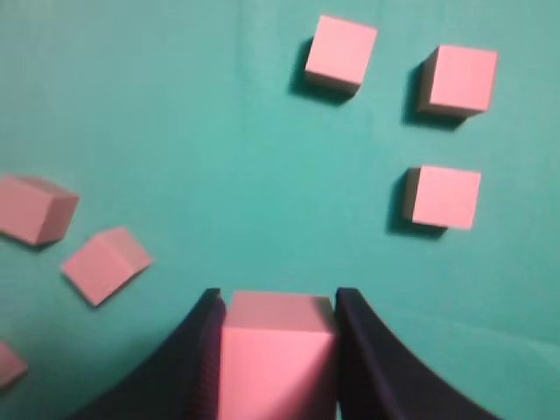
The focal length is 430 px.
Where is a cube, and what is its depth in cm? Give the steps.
Location: (278, 336)
Endpoints: (222, 355), (336, 358)
Apparent span = sqrt((336 - 222)^2 + (358 - 355)^2) = 114 px
True span: about 2.7 cm
Distance from the camera = focal length * true span / apparent span = 430 * 2.7 / 114 = 10.2 cm
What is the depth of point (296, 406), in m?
0.103
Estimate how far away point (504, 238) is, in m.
0.251
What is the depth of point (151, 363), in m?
0.080
